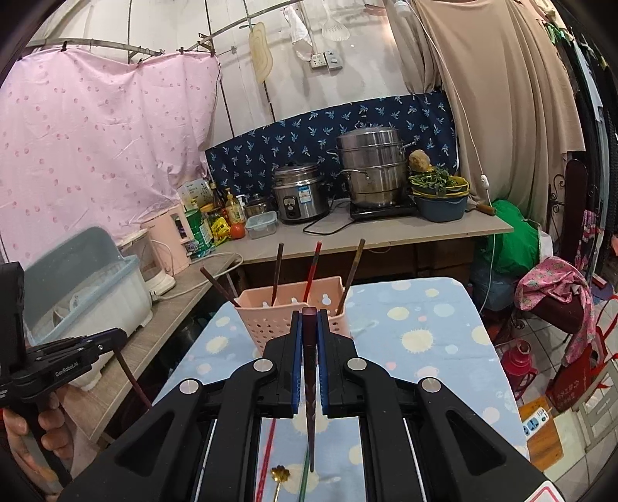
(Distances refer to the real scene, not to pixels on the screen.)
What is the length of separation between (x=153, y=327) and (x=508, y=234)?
129.7cm

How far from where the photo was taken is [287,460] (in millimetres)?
255

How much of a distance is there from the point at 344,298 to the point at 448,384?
0.768ft

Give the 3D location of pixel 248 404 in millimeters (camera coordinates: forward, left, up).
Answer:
(56, 17, -40)

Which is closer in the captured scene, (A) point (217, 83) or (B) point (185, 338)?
(B) point (185, 338)

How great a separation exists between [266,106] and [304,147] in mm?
388

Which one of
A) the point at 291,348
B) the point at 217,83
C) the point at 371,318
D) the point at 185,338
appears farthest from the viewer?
the point at 217,83

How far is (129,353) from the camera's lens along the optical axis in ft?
1.44

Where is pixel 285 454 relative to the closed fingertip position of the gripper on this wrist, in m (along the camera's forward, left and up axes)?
(0.136, 0.038, -0.251)

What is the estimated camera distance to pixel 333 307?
1.419 ft

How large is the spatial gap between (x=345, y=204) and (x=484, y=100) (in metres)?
0.97

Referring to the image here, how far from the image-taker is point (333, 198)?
1.36 m

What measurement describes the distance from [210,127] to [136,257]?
1.13 meters

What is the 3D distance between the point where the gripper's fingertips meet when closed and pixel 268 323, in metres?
0.28

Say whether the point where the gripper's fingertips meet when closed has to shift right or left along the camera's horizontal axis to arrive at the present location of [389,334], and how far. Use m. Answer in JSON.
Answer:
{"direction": "right", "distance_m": 0.154}

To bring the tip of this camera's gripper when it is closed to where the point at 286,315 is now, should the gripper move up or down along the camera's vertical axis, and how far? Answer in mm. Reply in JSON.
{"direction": "down", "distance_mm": 54}

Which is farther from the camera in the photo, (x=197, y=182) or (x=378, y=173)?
(x=197, y=182)

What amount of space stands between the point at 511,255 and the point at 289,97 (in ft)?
4.58

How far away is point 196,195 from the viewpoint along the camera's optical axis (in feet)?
4.04

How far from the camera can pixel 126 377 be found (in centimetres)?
36.2

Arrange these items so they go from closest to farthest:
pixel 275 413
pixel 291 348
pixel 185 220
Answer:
pixel 275 413, pixel 291 348, pixel 185 220

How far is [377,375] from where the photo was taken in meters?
0.07

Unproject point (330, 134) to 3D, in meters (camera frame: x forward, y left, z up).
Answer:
(1.138, -0.102, 0.655)

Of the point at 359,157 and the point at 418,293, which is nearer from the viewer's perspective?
the point at 418,293

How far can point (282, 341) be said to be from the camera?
92 millimetres

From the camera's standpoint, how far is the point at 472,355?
1.075 feet

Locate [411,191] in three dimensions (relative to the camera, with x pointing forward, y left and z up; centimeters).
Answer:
(92.9, -43.0, 29.1)
